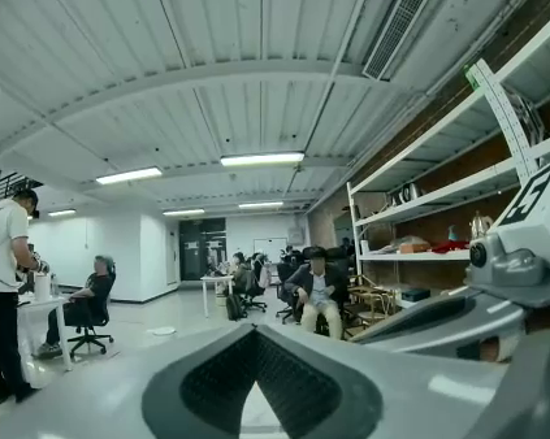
Input: From the surface at 280,125, how far is the surface at 260,129, in m? Leave out the unit.
Output: 0.28
Input: From the surface at 195,104, how far is the surface at 434,185, in m? Leave out the unit.
Output: 2.73
Input: From the surface at 252,82, how far is the surface at 415,165, in m? Leave out the unit.
Output: 1.81
Input: Where along the depth axis is the surface at 280,125, counting from the camera, in m? Leave out the unit.
Output: 2.58
